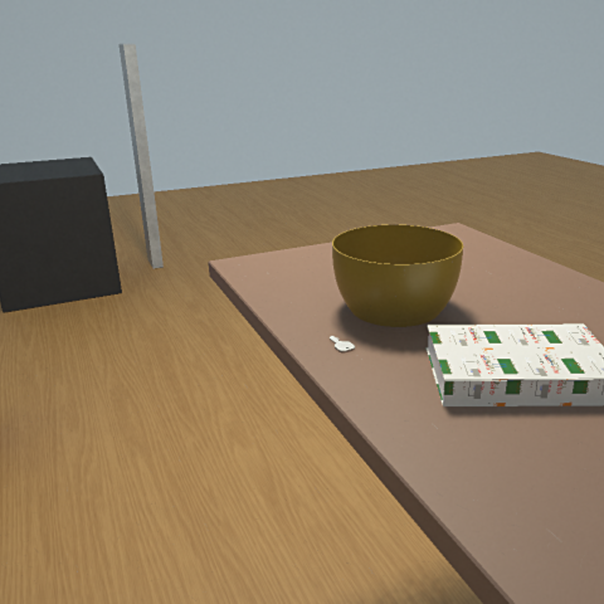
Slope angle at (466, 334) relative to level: 0°
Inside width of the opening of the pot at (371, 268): 0.171 meters
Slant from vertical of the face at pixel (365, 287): 8°
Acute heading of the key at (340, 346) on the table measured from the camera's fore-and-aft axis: 27°
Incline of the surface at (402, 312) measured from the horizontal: 67°
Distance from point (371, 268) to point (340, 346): 0.103 meters
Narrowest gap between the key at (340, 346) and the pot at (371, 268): 0.055 meters
